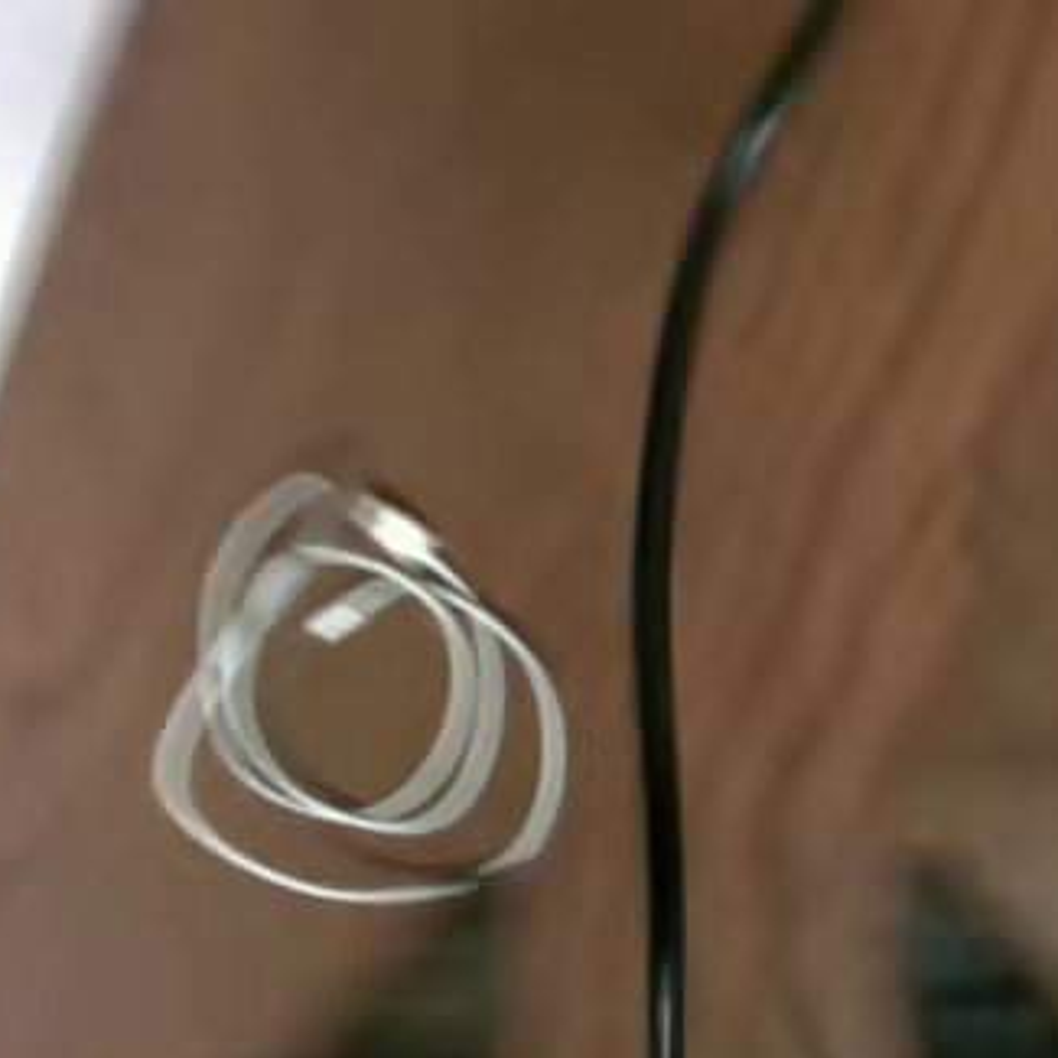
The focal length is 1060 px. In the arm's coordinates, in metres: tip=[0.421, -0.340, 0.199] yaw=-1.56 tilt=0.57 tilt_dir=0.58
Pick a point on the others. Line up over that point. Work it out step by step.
Others: pixel (356, 698)
Going straight down, the gripper lands at: (926, 746)
Error right in the picture ≈ -0.182 m
Error up in the picture ≈ 0.009 m
Picture right, in the arm's axes = (cos(yaw), sin(yaw)) = (cos(-1.56), sin(-1.56)) = (0.011, -1.000)
Picture up, in the arm's axes = (-sin(yaw), cos(yaw)) = (1.000, 0.011)
Move = error right · picture right + error up · picture up = -0.182 · (0.011, -1.000) + 0.009 · (1.000, 0.011) = (0.007, 0.182) m
Target = tip + move = (0.421, -0.340) + (0.007, 0.182) = (0.428, -0.158) m
Distance to move = √(0.007² + 0.182²) = 0.182 m
Lined up before moving (within 0.02 m)? 0.182 ≥ 0.02, so no
